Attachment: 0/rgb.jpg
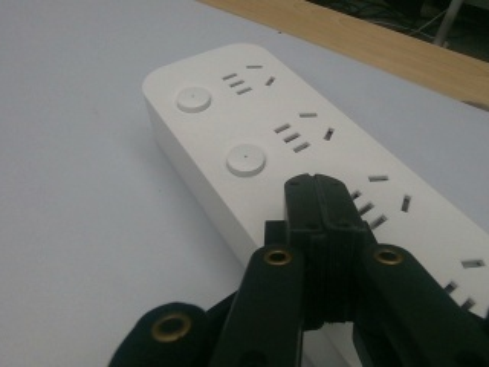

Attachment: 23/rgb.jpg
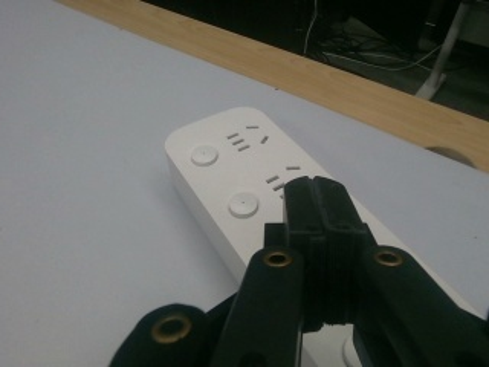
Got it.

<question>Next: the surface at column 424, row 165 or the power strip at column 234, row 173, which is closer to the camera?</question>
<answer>the power strip at column 234, row 173</answer>
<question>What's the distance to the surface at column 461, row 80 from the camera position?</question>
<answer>about 151.6 cm</answer>
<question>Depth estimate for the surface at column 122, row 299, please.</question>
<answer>about 17.0 cm</answer>
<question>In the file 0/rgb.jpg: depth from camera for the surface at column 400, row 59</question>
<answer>about 25.7 cm</answer>
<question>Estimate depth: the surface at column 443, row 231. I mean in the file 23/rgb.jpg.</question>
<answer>about 18.8 cm</answer>
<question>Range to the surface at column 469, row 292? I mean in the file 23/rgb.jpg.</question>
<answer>about 16.3 cm</answer>
